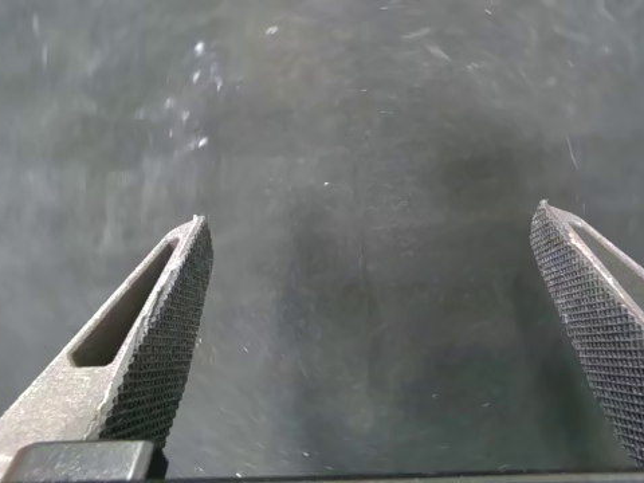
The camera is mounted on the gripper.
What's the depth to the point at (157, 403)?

~87 mm

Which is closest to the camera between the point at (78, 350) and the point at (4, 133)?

the point at (78, 350)

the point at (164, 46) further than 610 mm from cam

no

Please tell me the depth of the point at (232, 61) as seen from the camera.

~242 mm

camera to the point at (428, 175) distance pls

~209 mm

